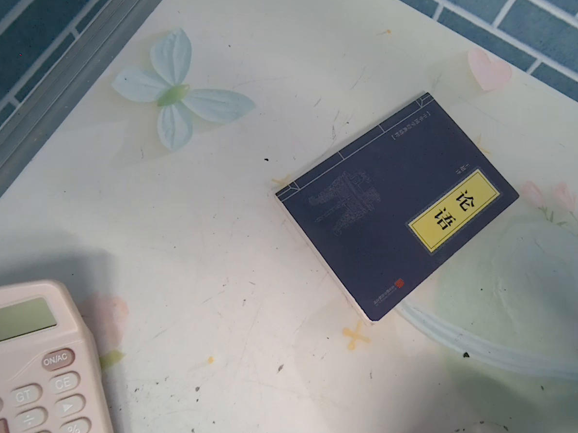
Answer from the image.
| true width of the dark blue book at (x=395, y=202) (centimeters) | 12.8 |
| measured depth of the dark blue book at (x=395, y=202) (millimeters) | 285 |
